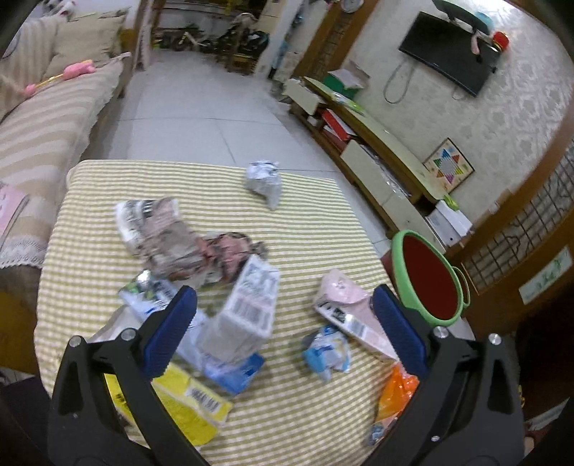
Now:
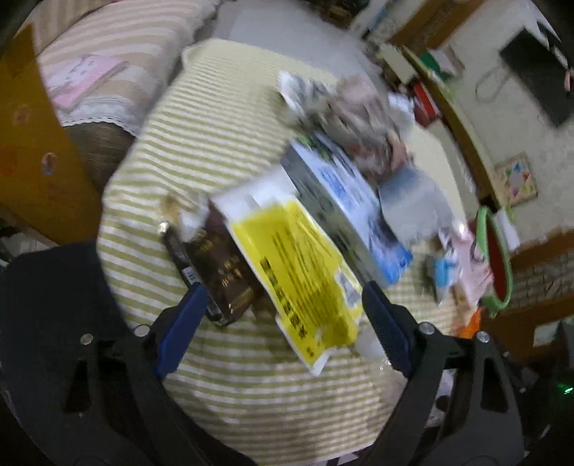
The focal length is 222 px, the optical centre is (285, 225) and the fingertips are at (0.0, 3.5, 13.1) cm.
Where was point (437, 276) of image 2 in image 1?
[311, 363]
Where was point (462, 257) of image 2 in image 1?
[360, 317]
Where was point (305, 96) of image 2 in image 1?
[139, 222]
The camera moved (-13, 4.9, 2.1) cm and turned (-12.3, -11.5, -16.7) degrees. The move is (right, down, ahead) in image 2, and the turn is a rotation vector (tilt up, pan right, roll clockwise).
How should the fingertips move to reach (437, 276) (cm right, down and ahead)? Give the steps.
In image 1: (311, 363)
Lens distortion: too large to triangulate
Depth by eye ≈ 19.8 cm
Right of the camera ≈ 16.8 cm
Down from the camera ≈ 5.6 cm
Offset = (right, down, depth) - fingertips = (16.8, 5.6, 19.8) - (0.0, 3.5, 13.1) = (16.8, 2.1, 6.7) cm
Would closing now pinch that exact spot? no
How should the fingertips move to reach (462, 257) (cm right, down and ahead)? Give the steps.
In image 1: (360, 317)
Lens distortion: too large to triangulate
Depth by eye ≈ 23.3 cm
Right of the camera ≈ 24.6 cm
Down from the camera ≈ 4.4 cm
Offset = (right, down, depth) - fingertips = (24.6, 4.4, 23.3) - (0.0, 3.5, 13.1) = (24.6, 0.9, 10.2) cm
Would closing now pinch that exact spot? no
